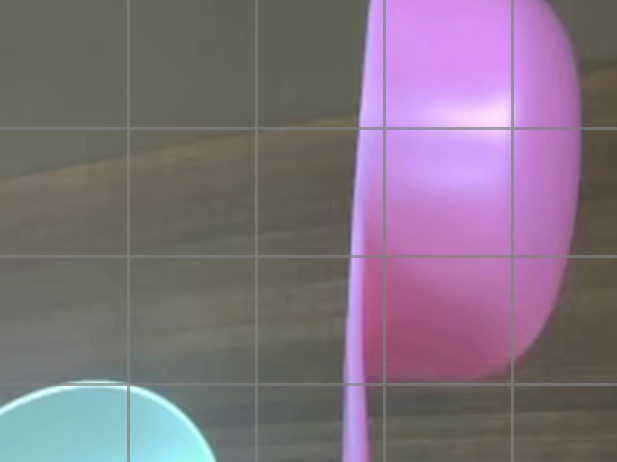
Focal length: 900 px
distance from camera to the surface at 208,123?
approx. 24.8 inches
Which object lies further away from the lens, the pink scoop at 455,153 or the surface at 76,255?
the surface at 76,255
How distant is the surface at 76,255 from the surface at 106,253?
approx. 0.9 inches
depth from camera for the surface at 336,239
approx. 21.0 inches
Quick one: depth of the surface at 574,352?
approx. 16.8 inches
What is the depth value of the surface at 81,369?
approx. 21.4 inches
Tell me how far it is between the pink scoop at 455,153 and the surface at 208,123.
approx. 20.9 inches
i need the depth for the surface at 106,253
approx. 23.8 inches
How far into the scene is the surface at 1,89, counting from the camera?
approx. 24.8 inches
